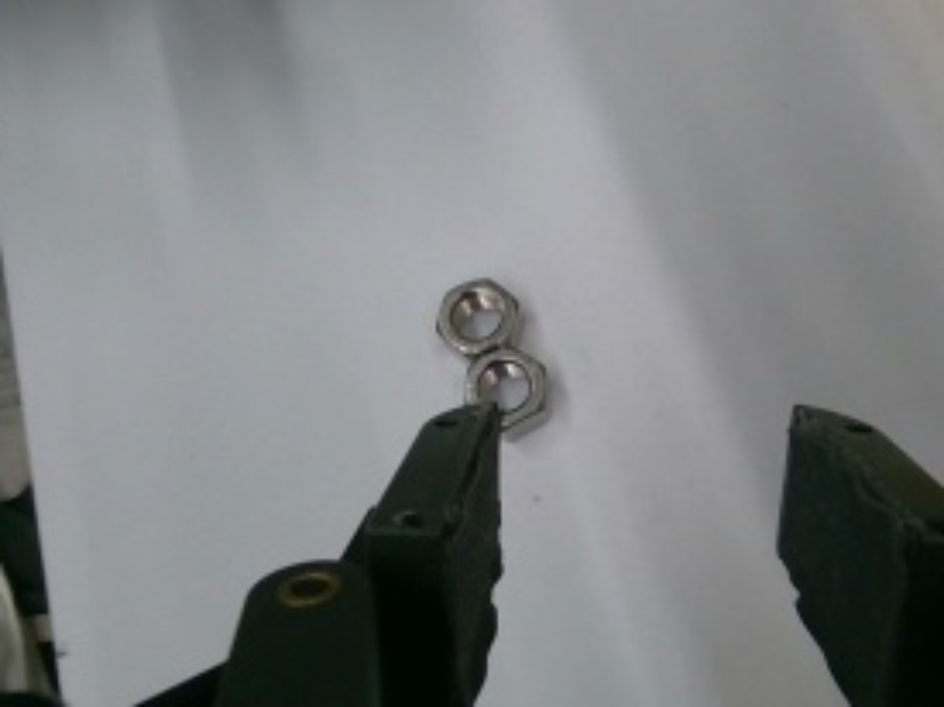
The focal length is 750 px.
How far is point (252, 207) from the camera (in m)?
0.23
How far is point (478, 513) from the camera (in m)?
0.09
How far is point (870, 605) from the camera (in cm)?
7.8
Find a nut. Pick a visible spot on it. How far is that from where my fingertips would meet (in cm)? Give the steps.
Where the fingertips would meet: pixel (627, 462), depth ≈ 11.2 cm
Nut: pixel (482, 307), depth ≈ 21.0 cm
Ahead = object depth − fingertip depth = 21.0 − 11.2 = 9.8 cm
Right of the fingertips ≈ -3.3 cm
Down from the fingertips ≈ -3.7 cm
Total distance = √(ahead² + right² + down²) = √(9.8² + (-3.3)² + (-3.7)²) = 11.0 cm
